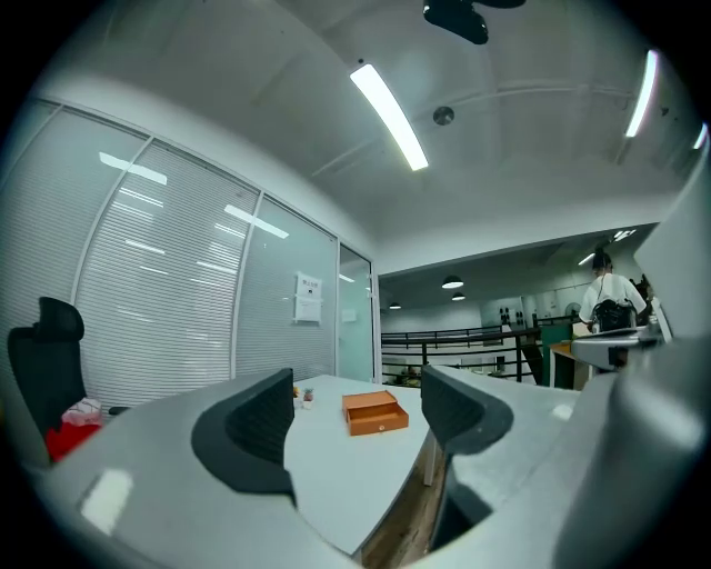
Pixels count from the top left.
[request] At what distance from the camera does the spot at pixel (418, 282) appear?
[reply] 18.1 ft.
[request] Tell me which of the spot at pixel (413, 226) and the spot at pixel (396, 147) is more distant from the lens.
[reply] The spot at pixel (413, 226).
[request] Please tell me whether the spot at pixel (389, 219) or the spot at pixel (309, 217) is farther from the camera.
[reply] The spot at pixel (389, 219).
